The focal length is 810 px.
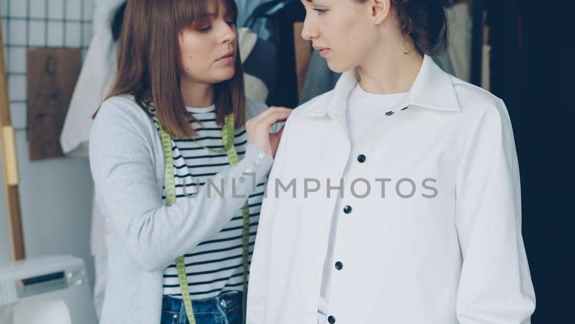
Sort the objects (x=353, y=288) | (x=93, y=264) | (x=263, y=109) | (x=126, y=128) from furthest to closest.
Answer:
(x=93, y=264) > (x=263, y=109) > (x=126, y=128) > (x=353, y=288)

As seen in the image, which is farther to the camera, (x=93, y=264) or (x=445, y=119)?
(x=93, y=264)

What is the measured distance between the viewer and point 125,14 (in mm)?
1697

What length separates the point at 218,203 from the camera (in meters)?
1.49

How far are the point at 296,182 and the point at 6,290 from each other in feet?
3.31

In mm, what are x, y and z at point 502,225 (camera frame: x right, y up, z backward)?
(302, -89, -1138)

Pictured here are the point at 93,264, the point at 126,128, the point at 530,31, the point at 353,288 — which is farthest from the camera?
the point at 93,264

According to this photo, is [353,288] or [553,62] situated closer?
[353,288]

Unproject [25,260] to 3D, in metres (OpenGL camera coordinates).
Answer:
(-0.71, -0.27, -2.21)

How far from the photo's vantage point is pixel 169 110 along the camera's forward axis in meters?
1.62

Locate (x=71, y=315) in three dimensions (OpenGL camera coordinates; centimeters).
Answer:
(-57, -41, -216)

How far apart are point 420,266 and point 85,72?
1.63 m

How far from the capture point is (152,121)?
1.62 m

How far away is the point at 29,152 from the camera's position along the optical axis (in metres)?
2.61

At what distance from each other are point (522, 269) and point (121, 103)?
0.84 meters

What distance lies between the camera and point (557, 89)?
95.0 inches

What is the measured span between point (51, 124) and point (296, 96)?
81cm

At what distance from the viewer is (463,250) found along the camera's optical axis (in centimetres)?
121

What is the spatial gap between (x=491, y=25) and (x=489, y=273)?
1.42m

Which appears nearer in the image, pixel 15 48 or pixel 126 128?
pixel 126 128

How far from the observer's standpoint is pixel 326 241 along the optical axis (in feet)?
4.16

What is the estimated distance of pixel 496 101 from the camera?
123cm

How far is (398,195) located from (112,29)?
1.57 metres
